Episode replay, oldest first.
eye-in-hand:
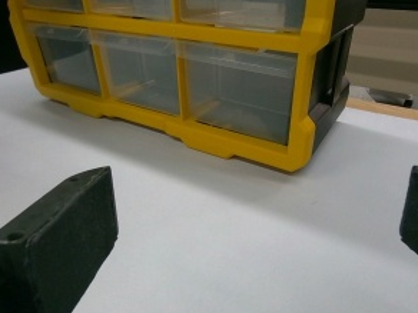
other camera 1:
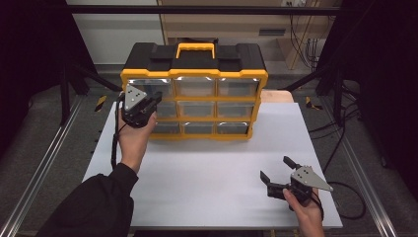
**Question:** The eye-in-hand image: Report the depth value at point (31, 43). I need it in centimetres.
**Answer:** 41.6

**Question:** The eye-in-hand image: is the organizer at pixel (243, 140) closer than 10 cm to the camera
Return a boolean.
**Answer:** False

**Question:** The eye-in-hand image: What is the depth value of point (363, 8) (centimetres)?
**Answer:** 29.1

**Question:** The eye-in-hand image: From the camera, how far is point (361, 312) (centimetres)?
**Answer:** 16.3

